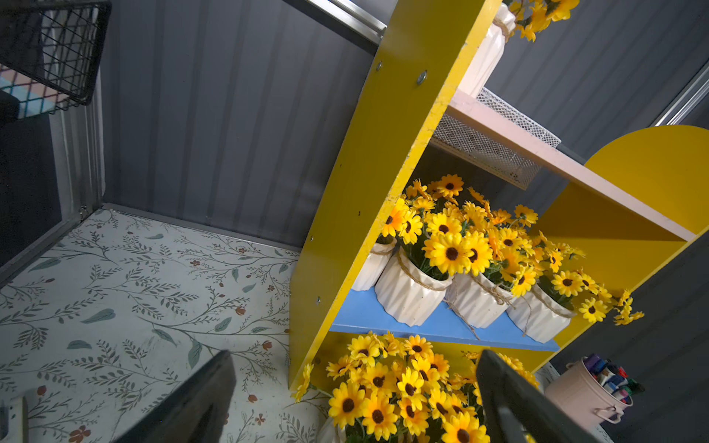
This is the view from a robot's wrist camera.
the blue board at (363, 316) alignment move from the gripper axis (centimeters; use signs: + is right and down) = [1.2, 16.9]
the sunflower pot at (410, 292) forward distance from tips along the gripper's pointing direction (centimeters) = 19.4
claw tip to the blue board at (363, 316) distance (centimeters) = 24.8
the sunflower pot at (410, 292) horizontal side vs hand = right
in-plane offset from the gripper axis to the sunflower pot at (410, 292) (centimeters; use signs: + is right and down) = [7.4, 14.2]
